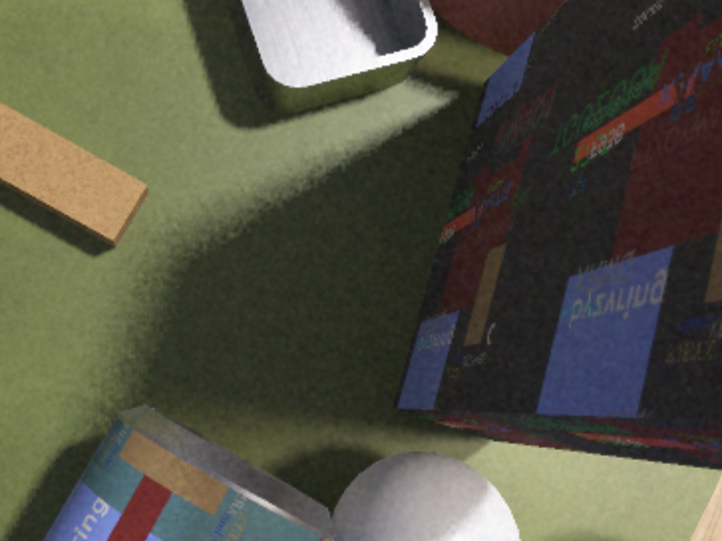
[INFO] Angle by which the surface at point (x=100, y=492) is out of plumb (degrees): 36
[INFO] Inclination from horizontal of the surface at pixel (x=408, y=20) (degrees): 89
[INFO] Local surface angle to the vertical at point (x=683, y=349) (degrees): 0
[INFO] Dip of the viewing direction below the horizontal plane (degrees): 75
